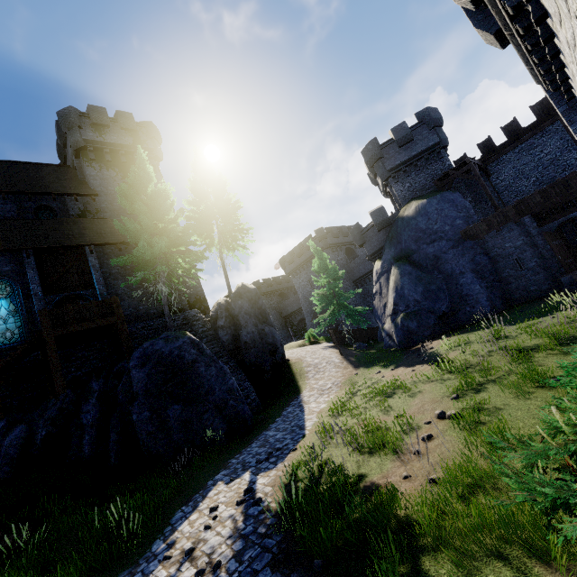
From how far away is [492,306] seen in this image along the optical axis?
18.1 m

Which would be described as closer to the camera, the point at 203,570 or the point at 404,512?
the point at 404,512

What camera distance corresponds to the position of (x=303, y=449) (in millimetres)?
9445

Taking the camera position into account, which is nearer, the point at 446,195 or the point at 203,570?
the point at 203,570

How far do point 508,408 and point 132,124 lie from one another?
33317mm

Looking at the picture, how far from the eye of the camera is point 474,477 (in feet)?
15.5

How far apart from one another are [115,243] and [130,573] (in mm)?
17884

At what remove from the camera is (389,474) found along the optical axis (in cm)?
607

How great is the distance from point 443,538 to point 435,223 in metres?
21.4

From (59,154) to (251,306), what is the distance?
24.0 metres

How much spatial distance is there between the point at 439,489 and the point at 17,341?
1969 centimetres

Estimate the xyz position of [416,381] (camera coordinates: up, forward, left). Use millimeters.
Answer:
(-3760, 11625, -5177)

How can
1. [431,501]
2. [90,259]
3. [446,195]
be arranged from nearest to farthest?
[431,501], [90,259], [446,195]

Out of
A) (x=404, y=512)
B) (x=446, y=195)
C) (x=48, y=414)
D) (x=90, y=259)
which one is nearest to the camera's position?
(x=404, y=512)

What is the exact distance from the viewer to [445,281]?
65.5 feet

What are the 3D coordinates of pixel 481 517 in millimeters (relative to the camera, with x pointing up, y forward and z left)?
(-3000, 3771, -2528)

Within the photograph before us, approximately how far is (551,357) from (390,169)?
2178cm

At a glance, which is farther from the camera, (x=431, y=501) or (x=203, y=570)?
(x=203, y=570)

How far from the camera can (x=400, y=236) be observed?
24031 mm

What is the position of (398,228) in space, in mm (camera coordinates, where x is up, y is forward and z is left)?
(5072, 24406, -9343)

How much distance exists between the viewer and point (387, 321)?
75.9 ft

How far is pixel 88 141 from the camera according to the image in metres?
24.2

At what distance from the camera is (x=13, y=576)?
7.22 m
